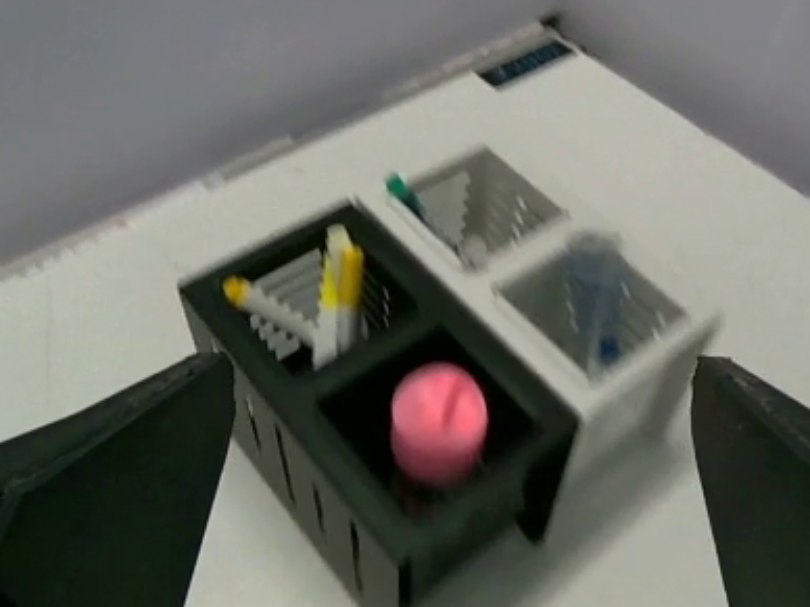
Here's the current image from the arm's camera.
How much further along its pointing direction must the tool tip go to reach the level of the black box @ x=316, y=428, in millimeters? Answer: 101
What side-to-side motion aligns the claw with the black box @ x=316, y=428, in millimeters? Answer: left 73
